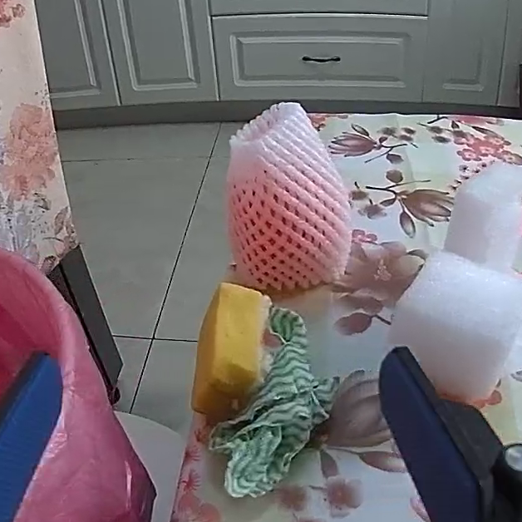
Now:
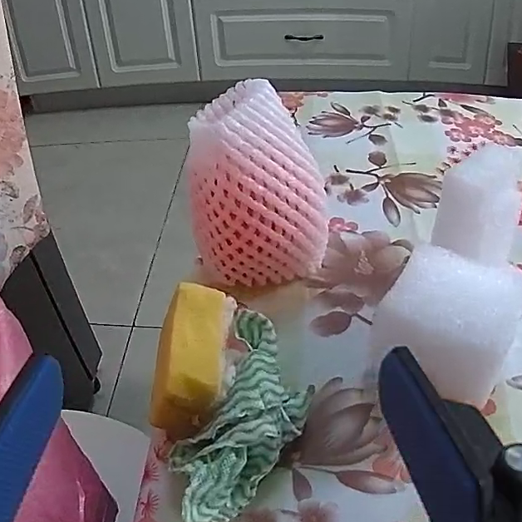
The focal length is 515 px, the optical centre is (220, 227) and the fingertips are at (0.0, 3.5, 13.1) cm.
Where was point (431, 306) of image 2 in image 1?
[444, 305]
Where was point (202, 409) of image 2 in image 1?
[241, 393]
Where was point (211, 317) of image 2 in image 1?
[250, 311]
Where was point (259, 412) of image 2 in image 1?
[293, 396]
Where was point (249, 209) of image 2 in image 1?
[283, 218]
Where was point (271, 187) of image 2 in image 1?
[302, 199]
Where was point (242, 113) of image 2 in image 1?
[277, 132]
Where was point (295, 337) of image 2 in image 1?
[321, 335]
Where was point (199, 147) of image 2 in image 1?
[239, 162]
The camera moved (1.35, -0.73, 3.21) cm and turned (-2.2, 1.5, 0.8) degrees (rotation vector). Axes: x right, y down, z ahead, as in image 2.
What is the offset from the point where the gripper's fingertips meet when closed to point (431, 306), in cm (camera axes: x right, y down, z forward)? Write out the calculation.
In image 1: (444, 305)
Lens distortion: too large to triangulate
Estimated depth ≈ 21.2 cm
Right of the camera ≈ 9.4 cm
Down from the camera ≈ 3.5 cm
Offset = (right, down, depth) - fingertips = (9.4, 3.5, 21.2) - (0.0, 3.5, 13.1) = (9.4, 0.0, 8.1) cm
Would the fingertips close on that exact spot? no
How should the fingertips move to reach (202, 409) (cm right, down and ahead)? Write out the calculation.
In image 1: (241, 393)
Lens distortion: small
Without the rotation = (241, 393) rotated by (2.2, -1.5, -0.8) degrees = (229, 371)
Disparity in y = 371 - 409 = -38 px
Pixels from centre = 371 - 227 = 144 px
Depth = (focal length * move down - pixels from centre * move ahead) / disparity = (515 * (-0.73) - 144 * 3.21) / (-38) = (-375.95 - 462.24) / (-38) = -838.19 / (-38) = 22.1 cm
Right of the camera ≈ -0.8 cm
Down from the camera ≈ 8.2 cm
Offset = (right, down, depth) - fingertips = (-0.8, 8.2, 22.1) - (0.0, 3.5, 13.1) = (-0.8, 4.7, 9.0) cm
Would the fingertips close on that exact spot? no
